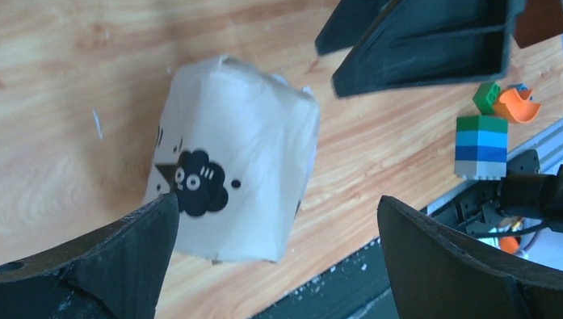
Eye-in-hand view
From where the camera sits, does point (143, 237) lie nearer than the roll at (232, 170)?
yes
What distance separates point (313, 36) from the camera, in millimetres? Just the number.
356
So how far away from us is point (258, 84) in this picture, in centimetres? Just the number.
21.1
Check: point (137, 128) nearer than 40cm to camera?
yes
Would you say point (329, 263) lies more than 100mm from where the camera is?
yes
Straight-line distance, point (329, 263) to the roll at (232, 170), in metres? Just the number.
0.213
